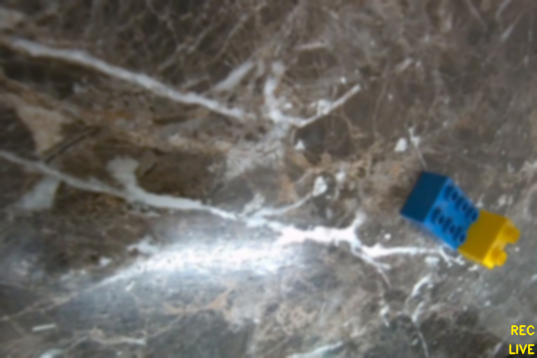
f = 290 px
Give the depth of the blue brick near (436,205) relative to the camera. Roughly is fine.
That's 19 cm.
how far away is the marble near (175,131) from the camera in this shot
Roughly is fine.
Close to 12 cm.
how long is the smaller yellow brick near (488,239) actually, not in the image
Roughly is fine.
It comes to about 3 cm.
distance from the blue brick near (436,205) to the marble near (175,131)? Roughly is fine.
16 cm or so.
